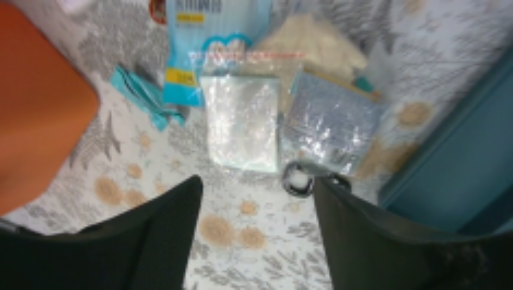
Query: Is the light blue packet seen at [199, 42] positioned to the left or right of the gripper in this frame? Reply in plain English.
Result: Hmm, left.
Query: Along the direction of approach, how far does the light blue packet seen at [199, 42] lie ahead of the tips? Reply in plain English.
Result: 126 millimeters in the pointing direction.
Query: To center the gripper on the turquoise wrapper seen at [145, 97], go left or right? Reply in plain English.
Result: Should be left.
